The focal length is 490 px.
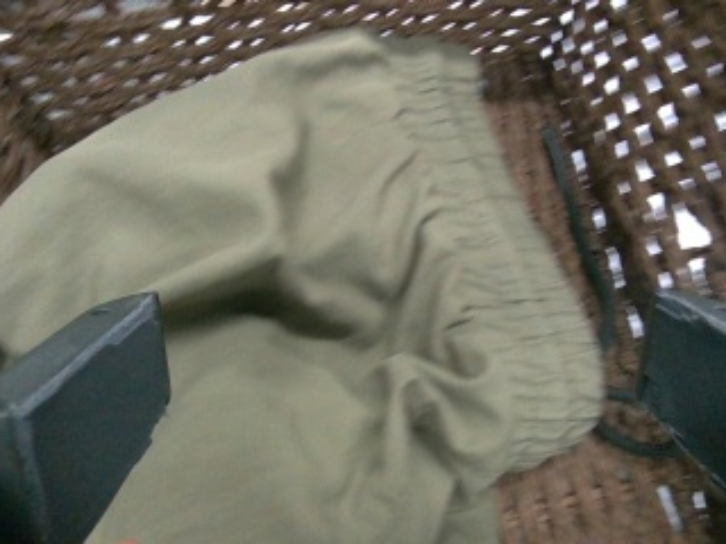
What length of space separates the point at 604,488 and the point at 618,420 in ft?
0.10

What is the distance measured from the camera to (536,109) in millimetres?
278

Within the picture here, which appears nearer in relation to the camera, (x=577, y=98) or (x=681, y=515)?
(x=681, y=515)

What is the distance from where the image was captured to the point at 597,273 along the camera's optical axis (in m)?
0.24

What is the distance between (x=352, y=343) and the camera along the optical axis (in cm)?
22.3

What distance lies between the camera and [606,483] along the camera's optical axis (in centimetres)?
20.8

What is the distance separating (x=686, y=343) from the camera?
0.07m

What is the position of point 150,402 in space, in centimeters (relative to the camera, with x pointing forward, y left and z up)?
(8.1, 3.5, -2.2)

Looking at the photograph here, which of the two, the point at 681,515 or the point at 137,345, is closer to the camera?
the point at 137,345

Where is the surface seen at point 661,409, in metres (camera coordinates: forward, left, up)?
(0.081, -0.049, -0.023)

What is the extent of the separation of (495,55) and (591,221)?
11.4 centimetres

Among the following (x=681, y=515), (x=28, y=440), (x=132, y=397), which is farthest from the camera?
(x=681, y=515)

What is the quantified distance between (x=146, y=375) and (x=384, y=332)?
0.503ft

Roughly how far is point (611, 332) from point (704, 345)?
171 mm

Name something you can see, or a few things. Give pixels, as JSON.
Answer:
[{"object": "thin dark cord", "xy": [575, 214]}, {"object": "cloth", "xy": [257, 307]}, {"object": "elastic waistband", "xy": [495, 261]}]

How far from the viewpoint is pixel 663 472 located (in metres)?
0.21

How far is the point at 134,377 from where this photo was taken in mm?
76

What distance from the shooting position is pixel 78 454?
0.209ft
